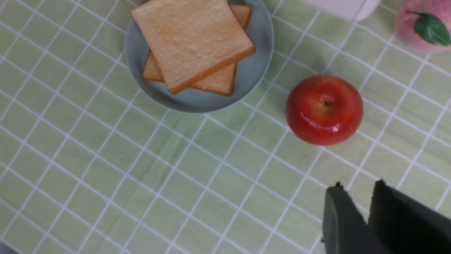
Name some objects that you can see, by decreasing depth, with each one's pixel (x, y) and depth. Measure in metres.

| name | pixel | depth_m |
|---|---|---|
| gray plate | [251, 70] | 0.405 |
| bread slice | [221, 82] | 0.394 |
| bread slice | [190, 41] | 0.388 |
| red apple | [325, 110] | 0.325 |

